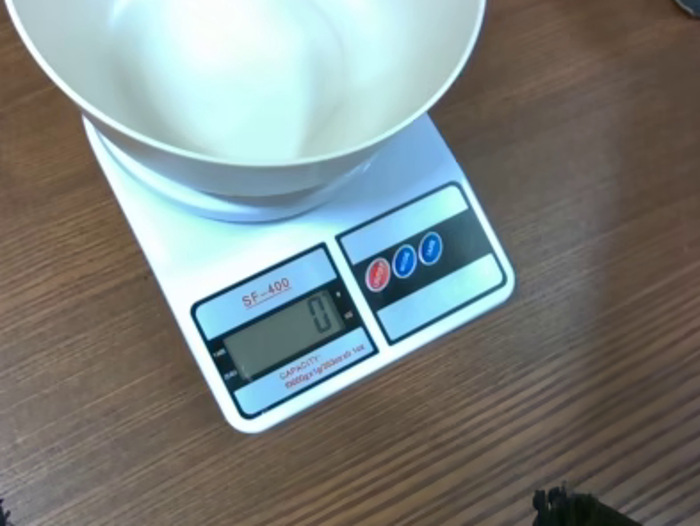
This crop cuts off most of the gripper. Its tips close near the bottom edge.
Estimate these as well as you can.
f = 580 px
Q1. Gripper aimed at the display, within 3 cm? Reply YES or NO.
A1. NO

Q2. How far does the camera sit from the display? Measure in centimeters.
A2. approximately 25.6 cm

